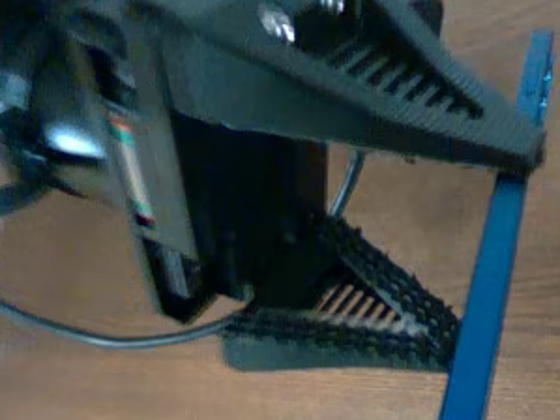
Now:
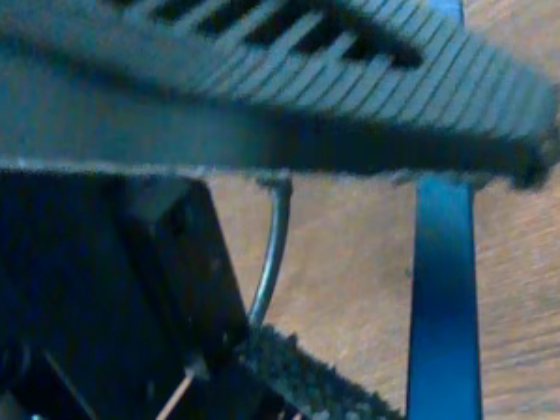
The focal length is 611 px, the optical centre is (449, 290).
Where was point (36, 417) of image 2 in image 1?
moved
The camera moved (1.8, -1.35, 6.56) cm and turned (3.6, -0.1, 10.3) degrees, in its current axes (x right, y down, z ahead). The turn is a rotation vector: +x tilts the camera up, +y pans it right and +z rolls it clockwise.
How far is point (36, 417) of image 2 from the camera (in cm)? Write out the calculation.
Same point in image 1: it moved, so can't triangulate
Depth ≈ 12.4 cm
